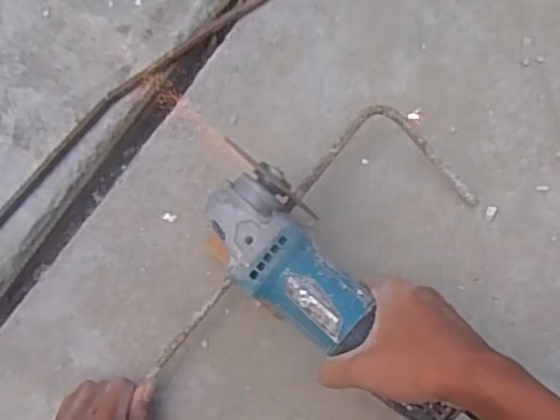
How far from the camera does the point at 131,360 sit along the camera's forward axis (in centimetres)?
55.3

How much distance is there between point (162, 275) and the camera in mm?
572

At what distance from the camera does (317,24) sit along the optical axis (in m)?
0.631

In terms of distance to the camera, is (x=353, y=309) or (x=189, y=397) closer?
(x=353, y=309)

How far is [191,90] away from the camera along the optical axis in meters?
0.630

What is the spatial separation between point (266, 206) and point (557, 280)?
0.857 feet

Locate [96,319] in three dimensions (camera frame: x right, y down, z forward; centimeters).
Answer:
(-16.6, 10.3, 56.5)

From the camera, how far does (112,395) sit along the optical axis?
493 mm

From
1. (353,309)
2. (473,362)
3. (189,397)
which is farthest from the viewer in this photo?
(189,397)

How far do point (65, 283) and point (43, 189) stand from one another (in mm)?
95

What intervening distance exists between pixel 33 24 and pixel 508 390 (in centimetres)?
56.2

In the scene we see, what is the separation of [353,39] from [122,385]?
1.250ft

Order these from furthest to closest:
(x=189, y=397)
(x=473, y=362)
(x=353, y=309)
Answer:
(x=189, y=397) > (x=353, y=309) > (x=473, y=362)

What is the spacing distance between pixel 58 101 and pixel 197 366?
0.289 metres

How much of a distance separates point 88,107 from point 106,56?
0.176ft

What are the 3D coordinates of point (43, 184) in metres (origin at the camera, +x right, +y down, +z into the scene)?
(-0.222, -0.019, 0.614)

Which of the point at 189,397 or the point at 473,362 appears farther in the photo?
the point at 189,397

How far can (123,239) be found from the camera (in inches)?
23.22

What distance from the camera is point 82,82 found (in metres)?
0.642

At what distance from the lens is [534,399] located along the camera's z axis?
1.140ft

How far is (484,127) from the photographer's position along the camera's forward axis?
0.573 meters

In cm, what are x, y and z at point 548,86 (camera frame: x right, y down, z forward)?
(24.4, -10.7, 57.8)

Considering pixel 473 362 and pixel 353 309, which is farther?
pixel 353 309
